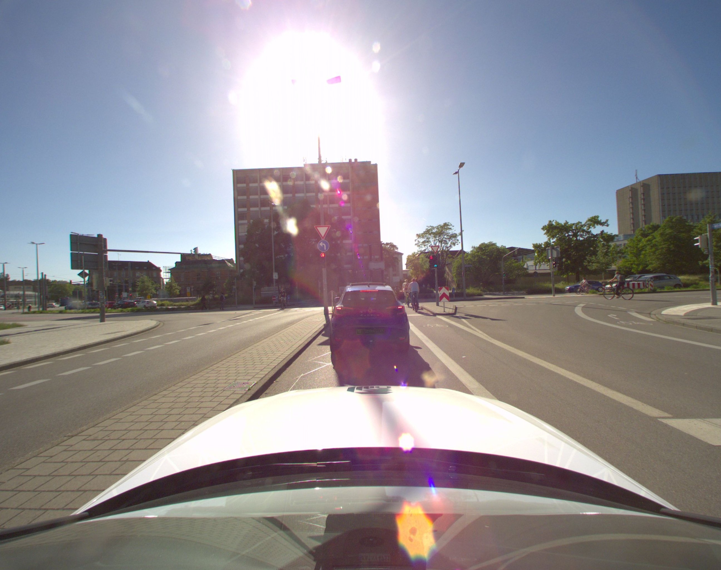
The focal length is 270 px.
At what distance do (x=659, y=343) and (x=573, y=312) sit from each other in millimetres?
6479

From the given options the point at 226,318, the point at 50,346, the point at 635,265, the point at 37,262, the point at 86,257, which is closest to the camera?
the point at 50,346

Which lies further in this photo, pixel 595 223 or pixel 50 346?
pixel 595 223

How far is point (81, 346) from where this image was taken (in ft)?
28.2

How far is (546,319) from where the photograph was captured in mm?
10834

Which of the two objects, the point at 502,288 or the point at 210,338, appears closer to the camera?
the point at 210,338

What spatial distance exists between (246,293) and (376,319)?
224 ft

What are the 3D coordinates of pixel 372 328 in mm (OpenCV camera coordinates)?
(145, 959, 5841)

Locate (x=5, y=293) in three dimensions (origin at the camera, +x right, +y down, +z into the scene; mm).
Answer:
(-105373, 2967, 79039)

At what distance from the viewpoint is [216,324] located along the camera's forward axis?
1312 centimetres

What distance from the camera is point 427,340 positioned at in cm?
729

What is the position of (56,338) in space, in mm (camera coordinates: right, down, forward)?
(-13087, 2291, 11421)

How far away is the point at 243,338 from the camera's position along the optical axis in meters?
8.44

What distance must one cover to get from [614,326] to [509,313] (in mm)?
4259

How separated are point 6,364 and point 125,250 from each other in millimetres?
18035

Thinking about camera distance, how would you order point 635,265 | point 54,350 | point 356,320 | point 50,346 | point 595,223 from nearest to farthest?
point 356,320 < point 54,350 < point 50,346 < point 595,223 < point 635,265

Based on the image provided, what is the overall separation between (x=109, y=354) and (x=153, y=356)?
77.3 inches

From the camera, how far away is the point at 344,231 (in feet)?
186

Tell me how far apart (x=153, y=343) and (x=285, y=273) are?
136ft

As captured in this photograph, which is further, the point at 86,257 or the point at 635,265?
the point at 635,265

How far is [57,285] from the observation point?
5490 cm

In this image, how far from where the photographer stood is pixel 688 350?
5734 mm

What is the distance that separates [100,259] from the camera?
63.0 feet
